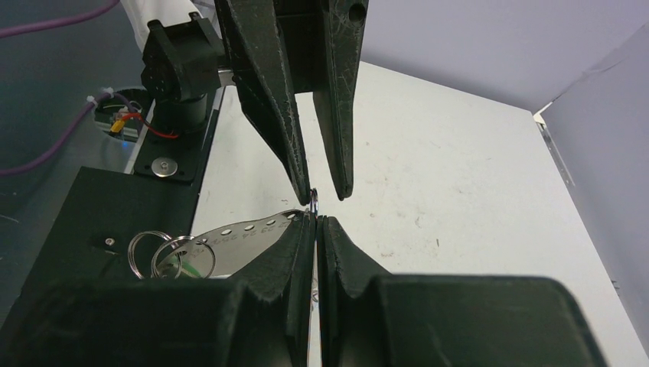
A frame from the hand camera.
Operator: What margin of depth does the spot at pixel (395, 249) have over the spot at pixel (300, 157) (cm)? Roughly is fine.
Robot: 32
Operator: Guess how far the spot at pixel (585, 137) is from the lens. (in cm) Roughly is fine.
Robot: 72
Operator: Tell me how far into the scene the spot at pixel (422, 160) sits, measured from the camera. (in cm) Roughly is fine.
Robot: 59
Operator: Which is further into the scene, the spot at pixel (503, 248) or the spot at pixel (214, 180)?
Robot: spot at pixel (503, 248)
